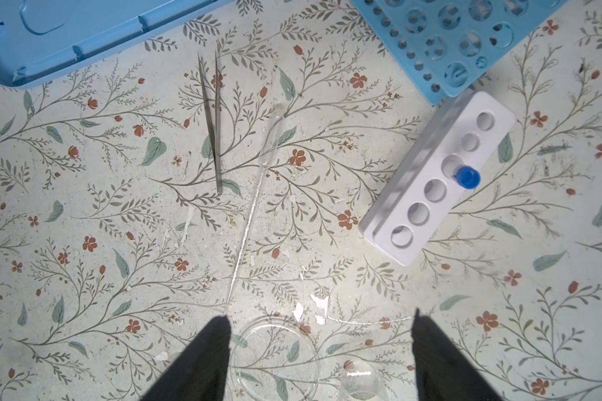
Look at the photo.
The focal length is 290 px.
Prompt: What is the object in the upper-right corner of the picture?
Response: It is a blue rack with round holes of various sizes.

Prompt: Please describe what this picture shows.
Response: Laboratory-style items, including a white rack holding a blue-capped tube, a blue rack with holes, a blue tray, metal tweezers and clear transparent items, lie on a floral-patterned surface, with two dark gripper fingers at the bottom edge.

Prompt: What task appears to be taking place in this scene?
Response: A gripper appears to be positioned to handle small laboratory items on a tabletop.

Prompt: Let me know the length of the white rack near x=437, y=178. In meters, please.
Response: About 0.14 metres

